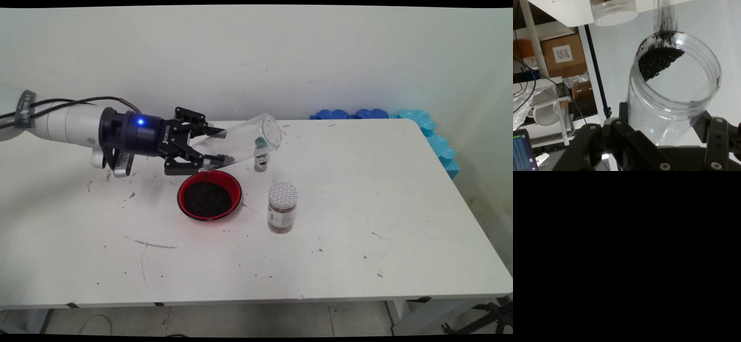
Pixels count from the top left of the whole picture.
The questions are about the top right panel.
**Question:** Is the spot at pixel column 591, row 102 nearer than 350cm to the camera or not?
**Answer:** yes

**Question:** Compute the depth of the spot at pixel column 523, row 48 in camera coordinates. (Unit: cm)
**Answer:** ~113.9cm

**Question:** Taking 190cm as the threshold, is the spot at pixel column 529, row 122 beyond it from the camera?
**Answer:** yes

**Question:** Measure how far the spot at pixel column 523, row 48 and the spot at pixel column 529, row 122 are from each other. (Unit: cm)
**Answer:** ~259.1cm

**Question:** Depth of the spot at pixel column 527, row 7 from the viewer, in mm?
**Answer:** ~1091mm

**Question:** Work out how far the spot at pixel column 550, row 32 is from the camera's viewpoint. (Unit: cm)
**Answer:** ~115.4cm

